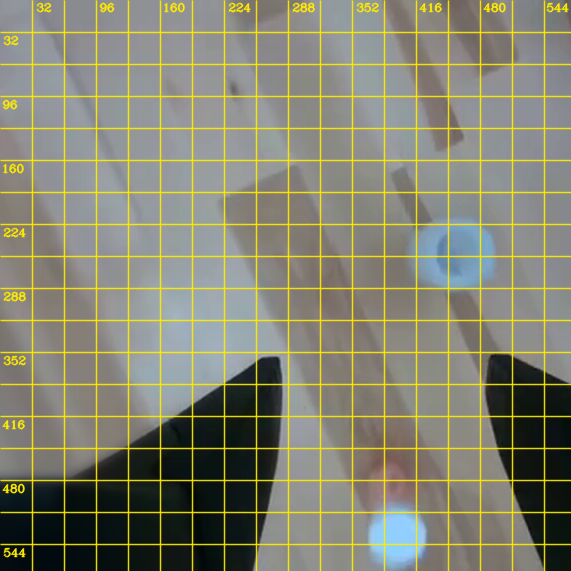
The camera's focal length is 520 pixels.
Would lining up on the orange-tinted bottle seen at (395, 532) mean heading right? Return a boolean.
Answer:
True
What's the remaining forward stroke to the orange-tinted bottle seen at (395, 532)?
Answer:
80 mm.
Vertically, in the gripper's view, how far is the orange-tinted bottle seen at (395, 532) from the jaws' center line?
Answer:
122 mm down.
